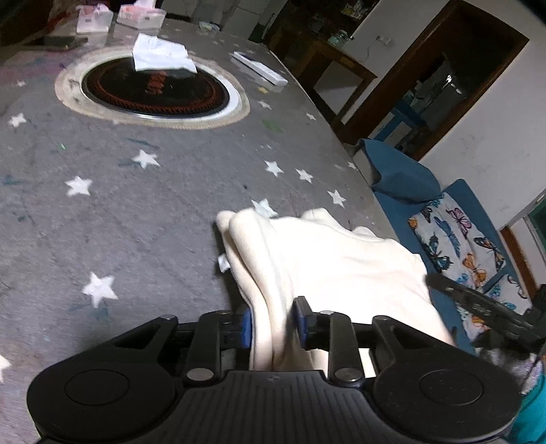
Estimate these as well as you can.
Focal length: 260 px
estimated 3D distance, the surface at (377, 208) to the surface at (96, 72) (cm): 48.5
depth of the surface at (285, 142) (cm): 33.8
the surface at (96, 72) z distance from camera (cm): 24.2
the surface at (358, 208) depth from viewpoint (cm): 33.4
